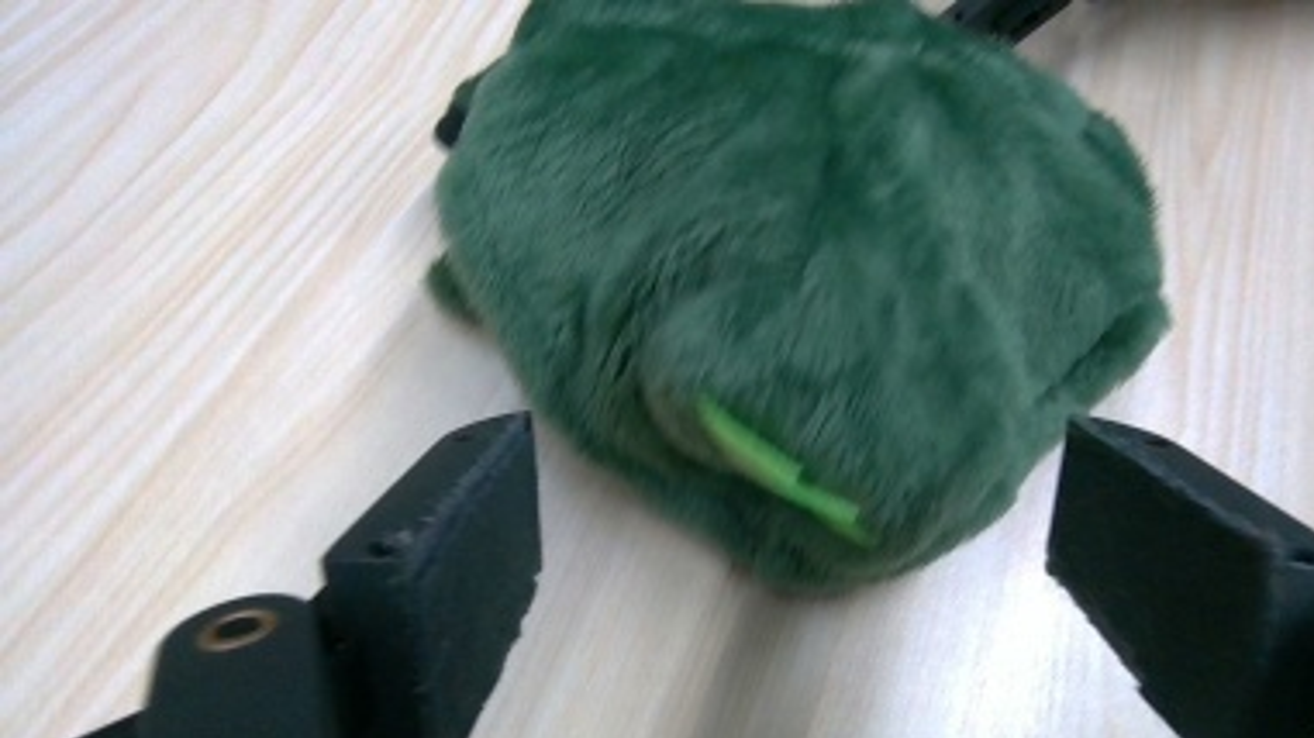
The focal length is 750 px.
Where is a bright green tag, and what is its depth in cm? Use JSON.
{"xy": [777, 470], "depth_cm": 12.5}
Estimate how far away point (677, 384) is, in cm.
12.6
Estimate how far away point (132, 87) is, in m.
0.22
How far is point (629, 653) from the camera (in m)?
0.15
